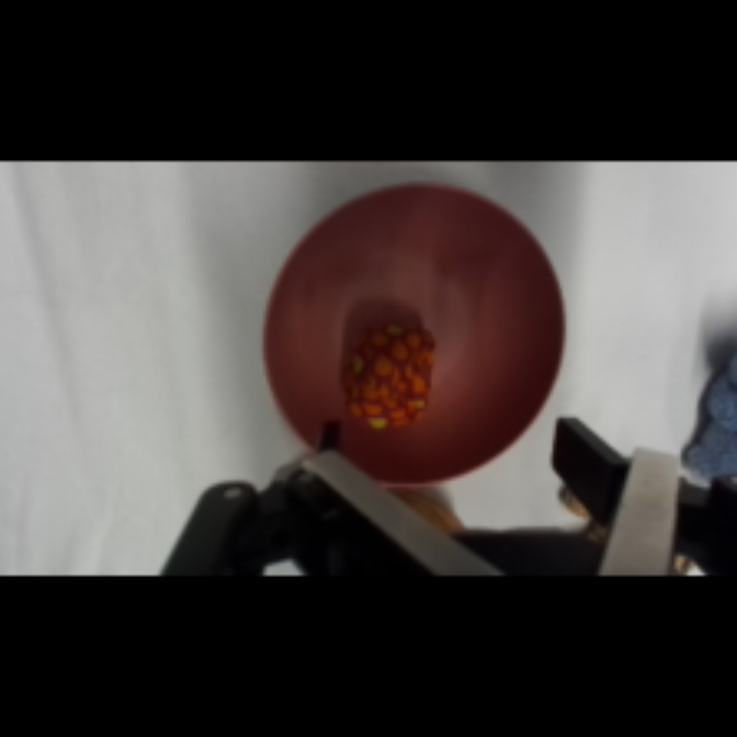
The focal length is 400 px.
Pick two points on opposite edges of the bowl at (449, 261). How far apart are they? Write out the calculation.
True size ≈ 16.8 cm
Edges: (286, 264), (546, 399)
Apparent size = √((546 - 286)² + (399 - 264)²) = 293 px
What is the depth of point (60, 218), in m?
0.244
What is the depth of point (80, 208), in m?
0.244
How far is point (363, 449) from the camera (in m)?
0.255
